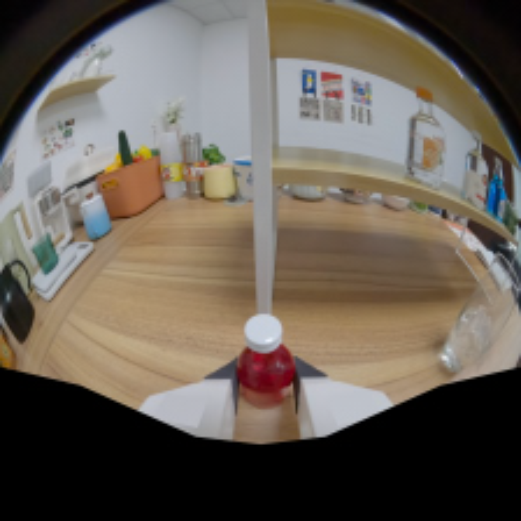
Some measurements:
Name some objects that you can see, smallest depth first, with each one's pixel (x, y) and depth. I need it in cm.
- green cucumber: [126, 156], 38.7 cm
- orange storage basket: [126, 191], 43.7 cm
- yellow pot: [219, 184], 50.3 cm
- white flower: [173, 110], 90.3 cm

